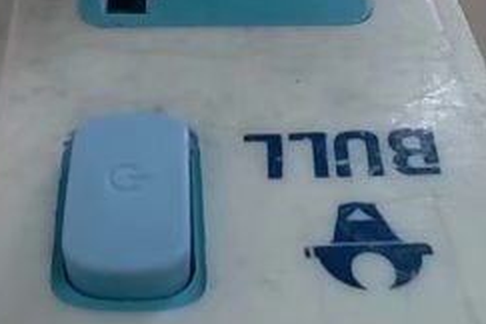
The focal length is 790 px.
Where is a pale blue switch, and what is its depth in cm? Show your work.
Location: (129, 193)
Edge pixels: (63, 207), (193, 207)
Size in pixels = 193 - 63 = 130 px
Physical size: about 1.1 cm
Depth = focal length * physical size / size in pixels = 790 * 1.1 / 130 = 6.7 cm
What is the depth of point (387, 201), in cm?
6.9
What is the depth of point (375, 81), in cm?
7.9
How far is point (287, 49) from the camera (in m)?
0.083
